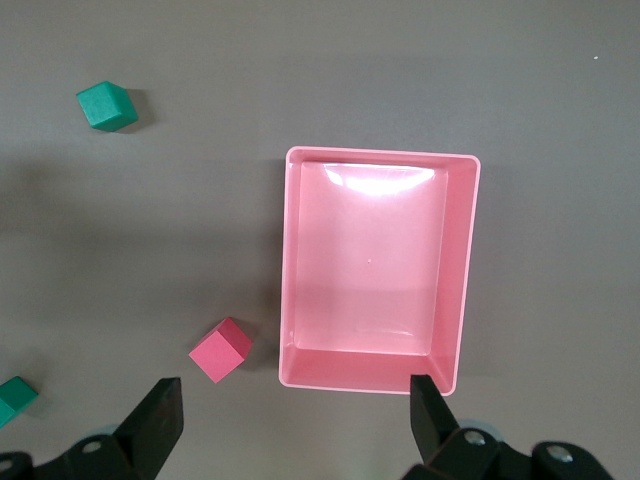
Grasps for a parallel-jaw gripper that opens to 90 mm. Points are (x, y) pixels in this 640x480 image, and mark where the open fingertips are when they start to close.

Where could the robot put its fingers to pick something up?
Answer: [[94, 131], [127, 84]]

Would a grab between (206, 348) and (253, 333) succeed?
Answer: No

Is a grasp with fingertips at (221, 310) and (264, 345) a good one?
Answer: No

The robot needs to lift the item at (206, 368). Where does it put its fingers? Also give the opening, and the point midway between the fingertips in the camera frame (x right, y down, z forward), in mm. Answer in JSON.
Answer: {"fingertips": [[211, 321], [233, 373]], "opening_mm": 90, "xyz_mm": [-154, 164, 595]}

